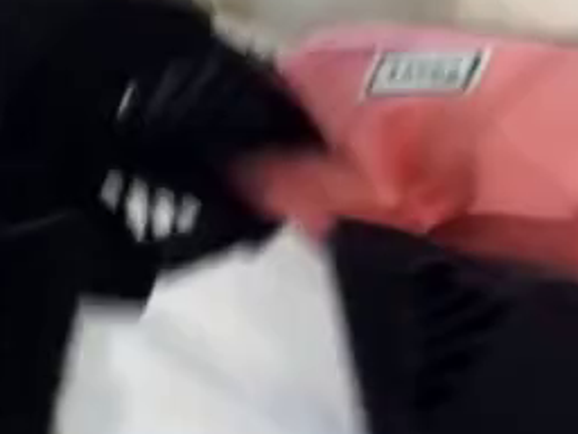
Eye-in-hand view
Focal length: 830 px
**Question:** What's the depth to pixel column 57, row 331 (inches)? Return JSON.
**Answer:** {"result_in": 5.5}

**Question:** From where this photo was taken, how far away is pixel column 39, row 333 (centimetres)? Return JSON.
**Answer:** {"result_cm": 13.7}

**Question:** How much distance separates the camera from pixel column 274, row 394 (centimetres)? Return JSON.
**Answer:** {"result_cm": 35.0}

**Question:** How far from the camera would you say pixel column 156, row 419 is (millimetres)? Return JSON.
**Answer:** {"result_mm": 386}

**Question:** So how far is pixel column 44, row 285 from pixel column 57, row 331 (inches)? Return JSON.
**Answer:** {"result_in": 0.5}

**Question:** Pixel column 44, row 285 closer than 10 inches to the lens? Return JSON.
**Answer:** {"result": true}

